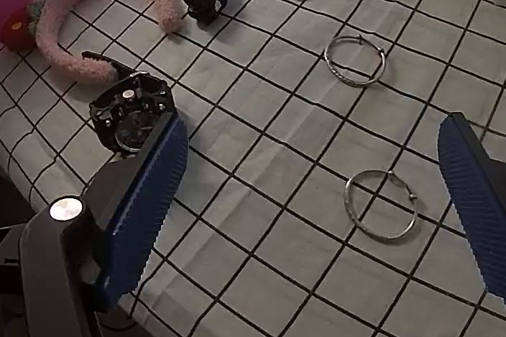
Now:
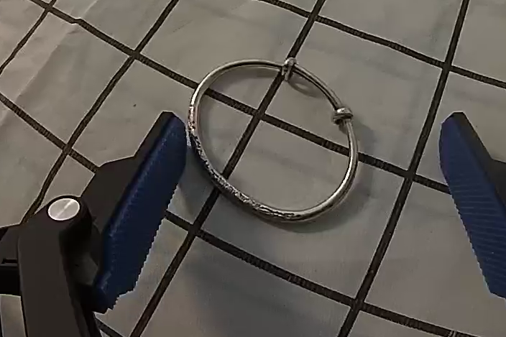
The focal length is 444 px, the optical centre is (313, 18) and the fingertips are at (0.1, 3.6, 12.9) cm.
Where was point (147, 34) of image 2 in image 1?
[322, 152]
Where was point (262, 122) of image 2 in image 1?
[377, 197]
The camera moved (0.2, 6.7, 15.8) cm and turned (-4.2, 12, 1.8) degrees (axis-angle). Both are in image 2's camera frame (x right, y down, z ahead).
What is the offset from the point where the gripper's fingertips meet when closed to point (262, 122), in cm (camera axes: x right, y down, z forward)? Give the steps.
Same point in image 1: (377, 197)
Lens distortion: too large to triangulate
Depth by eye ≈ 12.6 cm
Right of the camera = (x − centre x) × depth ÷ focal length = (262 − 313) × 12.6 ÷ 444 = -1.4 cm
Down from the camera = (y − centre y) × depth ÷ focal length = (122 − 18) × 12.6 ÷ 444 = 3.0 cm
Offset = (right, down, depth) − fingertips = (-1.4, 3.0, 12.6) − (0.1, 3.6, 12.9) = (-1.5, -0.6, -0.3) cm
Between the fingers? yes
